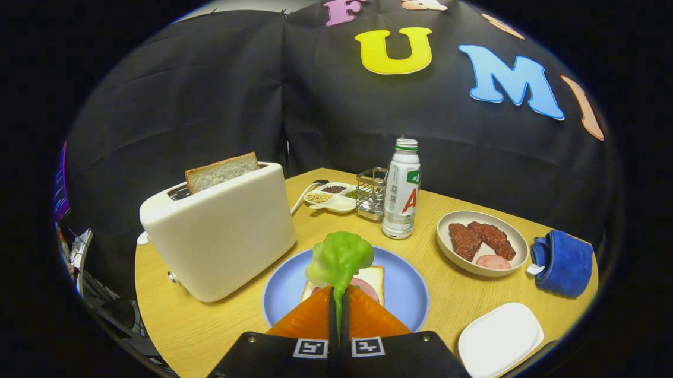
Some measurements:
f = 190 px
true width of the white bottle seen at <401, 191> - 5.9 cm
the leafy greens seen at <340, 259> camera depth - 14.6 cm
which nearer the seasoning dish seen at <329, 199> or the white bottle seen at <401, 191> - the white bottle
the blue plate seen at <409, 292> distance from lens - 22.0 cm
